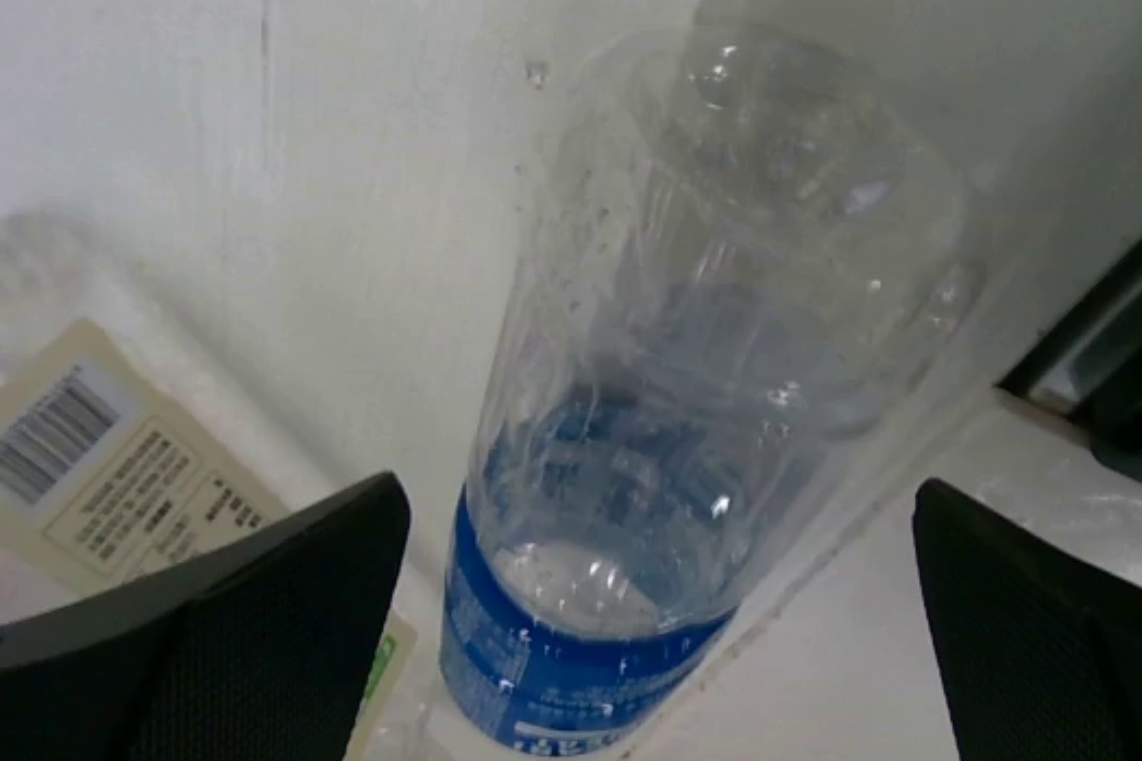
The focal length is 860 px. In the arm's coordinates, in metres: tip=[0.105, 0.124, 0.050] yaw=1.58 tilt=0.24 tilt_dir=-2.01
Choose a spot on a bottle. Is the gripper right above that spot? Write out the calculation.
Bottle: pixel (748, 269)
Spot straight below the gripper: (711, 344)
Gap right in the image: about 0.007 m
Gap up in the image: about 0.018 m
Image right, in the arm's axes = (cos(yaw), sin(yaw)) = (cos(1.58), sin(1.58)) = (-0.009, 1.000)
Image up, in the arm's axes = (-sin(yaw), cos(yaw)) = (-1.000, -0.009)
Move = gap right * image right + gap up * image up = 0.007 * (-0.009, 1.000) + 0.018 * (-1.000, -0.009) = (-0.018, 0.007) m
Target = tip + move = (0.105, 0.124) + (-0.018, 0.007) = (0.087, 0.131) m
Distance to move = sqrt((-0.018)^2 + 0.007^2) = 0.019 m
Lined up (within 0.02 m)? 0.019 < 0.02, so yes
